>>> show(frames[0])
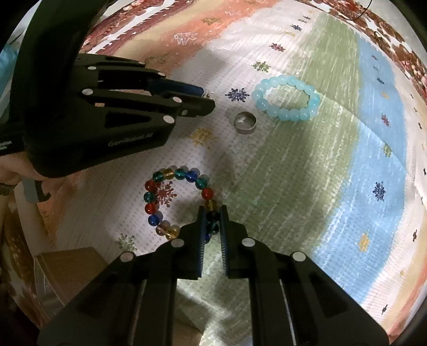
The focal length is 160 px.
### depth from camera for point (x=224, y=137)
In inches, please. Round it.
5

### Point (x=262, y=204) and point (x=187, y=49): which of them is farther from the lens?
point (x=187, y=49)

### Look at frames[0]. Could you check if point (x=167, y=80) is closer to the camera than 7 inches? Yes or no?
Yes

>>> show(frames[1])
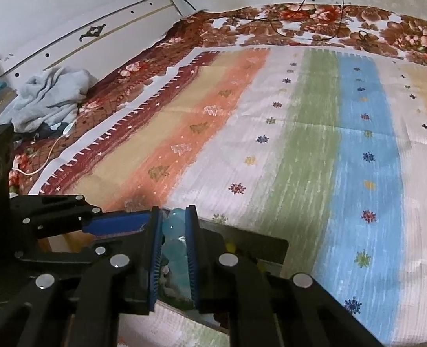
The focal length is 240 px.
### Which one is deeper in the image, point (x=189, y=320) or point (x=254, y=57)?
point (x=254, y=57)

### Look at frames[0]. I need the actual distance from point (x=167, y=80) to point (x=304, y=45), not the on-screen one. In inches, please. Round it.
9

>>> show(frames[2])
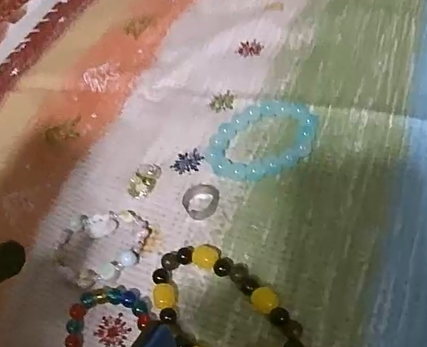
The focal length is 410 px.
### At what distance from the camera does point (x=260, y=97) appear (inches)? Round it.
11

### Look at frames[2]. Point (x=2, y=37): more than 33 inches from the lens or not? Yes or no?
No

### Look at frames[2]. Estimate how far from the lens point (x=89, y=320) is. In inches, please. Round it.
9

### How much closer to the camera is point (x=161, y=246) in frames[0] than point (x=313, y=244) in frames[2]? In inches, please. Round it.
5

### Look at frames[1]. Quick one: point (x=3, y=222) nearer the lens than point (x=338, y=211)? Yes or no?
Yes

